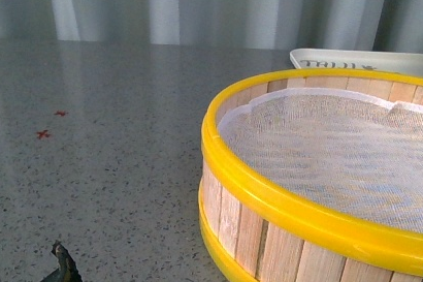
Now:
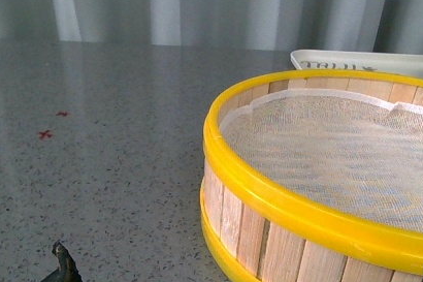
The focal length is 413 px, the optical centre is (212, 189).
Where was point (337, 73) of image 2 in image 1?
[337, 72]
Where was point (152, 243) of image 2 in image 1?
[150, 243]
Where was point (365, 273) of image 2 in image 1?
[364, 274]
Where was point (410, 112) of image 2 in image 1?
[409, 111]
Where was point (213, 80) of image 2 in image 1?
[212, 79]
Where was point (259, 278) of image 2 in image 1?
[257, 279]
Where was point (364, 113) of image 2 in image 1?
[364, 112]
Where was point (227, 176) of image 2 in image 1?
[225, 176]
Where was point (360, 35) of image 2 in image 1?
[360, 34]
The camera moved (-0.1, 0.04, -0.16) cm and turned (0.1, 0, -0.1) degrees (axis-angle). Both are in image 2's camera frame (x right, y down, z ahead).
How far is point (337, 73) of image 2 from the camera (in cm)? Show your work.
Same point in image 1: (337, 72)
Lens distortion: small
With the camera's turn undone = (337, 72) rotated by (-0.1, 0, 0.1) degrees = (337, 73)
Disparity in x = 337 - 337 = 0 px, too small to triangulate
Depth by eye ≈ 33.1 cm
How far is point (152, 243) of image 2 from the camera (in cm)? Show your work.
Same point in image 1: (150, 243)
Lens distortion: small
With the camera's turn undone = (150, 243) rotated by (-0.1, 0, 0.1) degrees = (150, 244)
Disparity in x = 150 - 152 = -2 px, too small to triangulate
Depth by eye ≈ 24.3 cm
